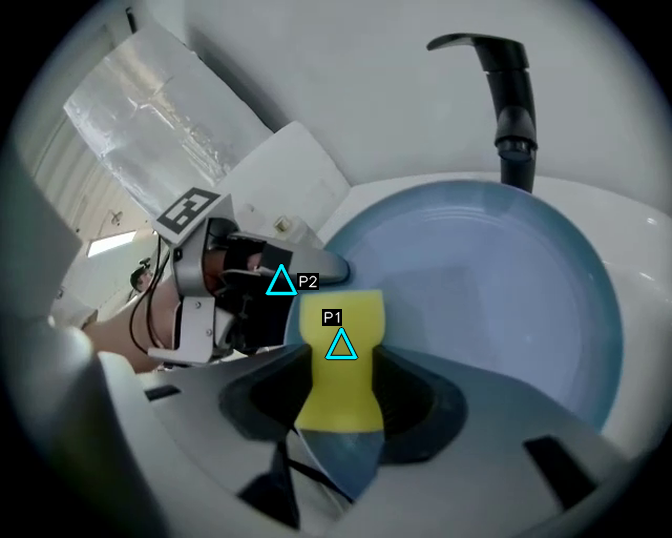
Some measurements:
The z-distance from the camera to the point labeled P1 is 9.6 cm.
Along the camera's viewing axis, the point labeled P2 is 12.0 cm out.
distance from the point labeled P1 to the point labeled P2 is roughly 6.6 cm
